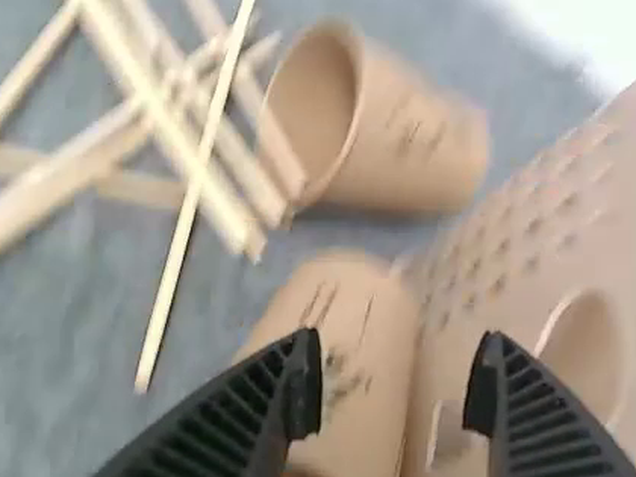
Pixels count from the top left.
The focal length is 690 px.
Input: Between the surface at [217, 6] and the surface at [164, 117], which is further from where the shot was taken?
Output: the surface at [217, 6]
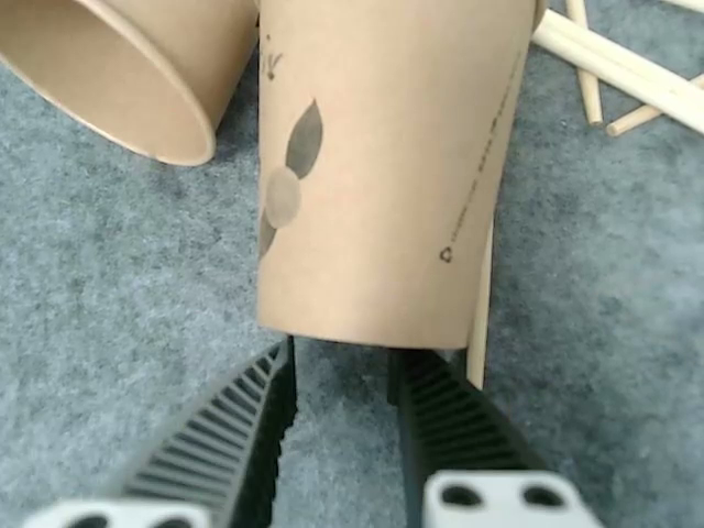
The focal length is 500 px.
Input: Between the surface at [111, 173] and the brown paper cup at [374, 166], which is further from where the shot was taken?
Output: the surface at [111, 173]
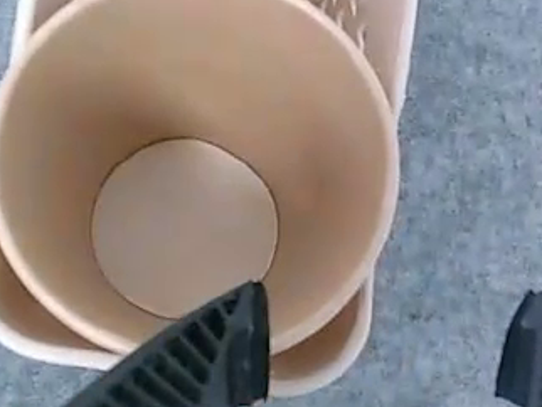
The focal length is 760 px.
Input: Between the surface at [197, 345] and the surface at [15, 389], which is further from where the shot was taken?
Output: the surface at [15, 389]
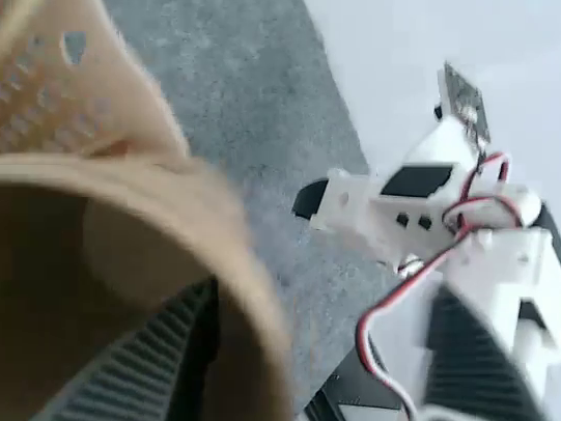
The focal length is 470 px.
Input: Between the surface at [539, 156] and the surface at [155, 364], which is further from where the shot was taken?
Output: the surface at [539, 156]
